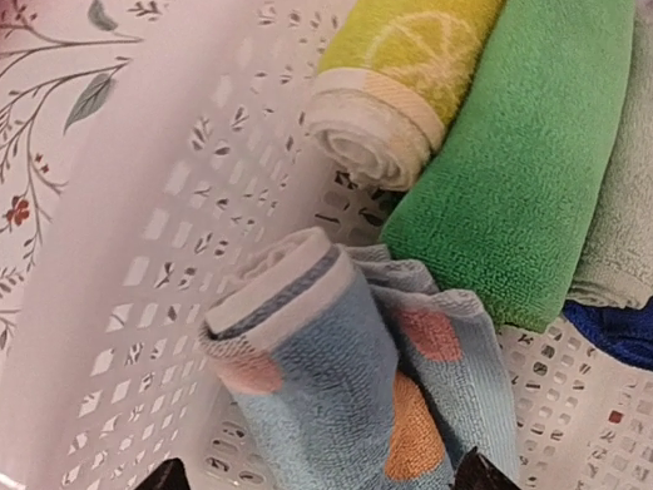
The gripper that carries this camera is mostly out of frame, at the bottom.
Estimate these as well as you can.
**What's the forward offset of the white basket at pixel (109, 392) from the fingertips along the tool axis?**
Around 0.064 m.

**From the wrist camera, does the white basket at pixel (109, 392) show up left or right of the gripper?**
Left.

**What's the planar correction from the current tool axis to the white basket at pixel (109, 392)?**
Left 0.092 m / down 0.036 m.

